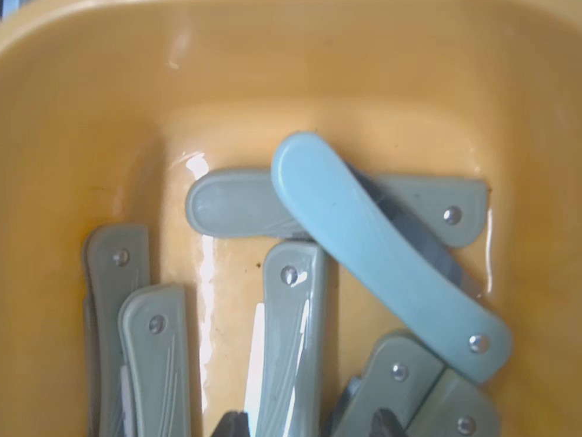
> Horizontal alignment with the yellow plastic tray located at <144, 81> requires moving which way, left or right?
Confirmed: left.
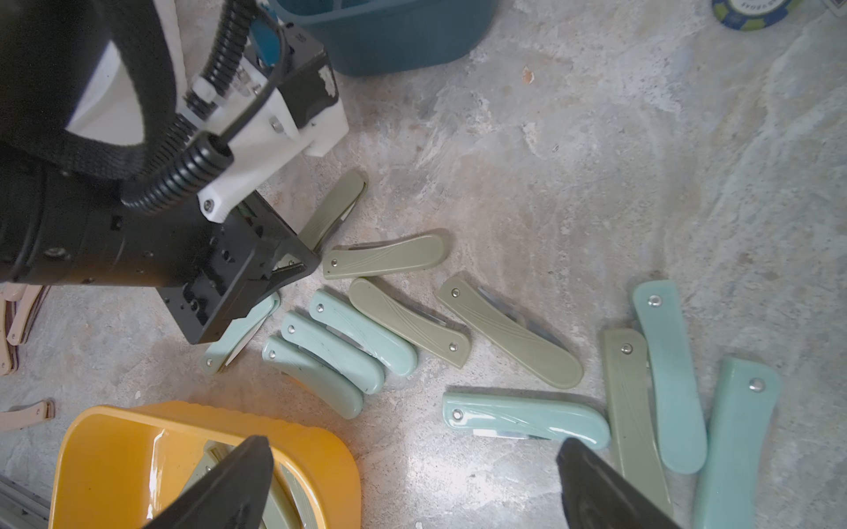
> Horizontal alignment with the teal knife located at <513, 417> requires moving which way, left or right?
Confirmed: right.
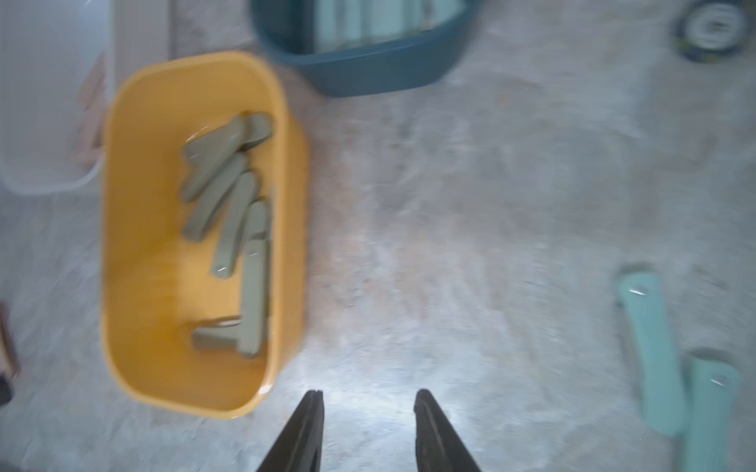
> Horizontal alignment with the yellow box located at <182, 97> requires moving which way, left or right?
Confirmed: left.
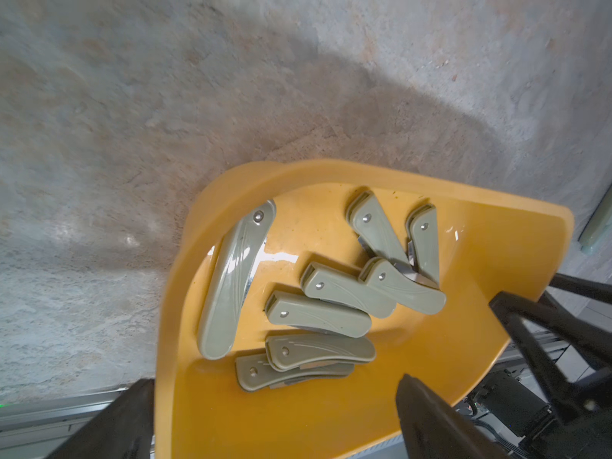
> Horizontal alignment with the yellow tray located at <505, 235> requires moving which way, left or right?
Confirmed: right.
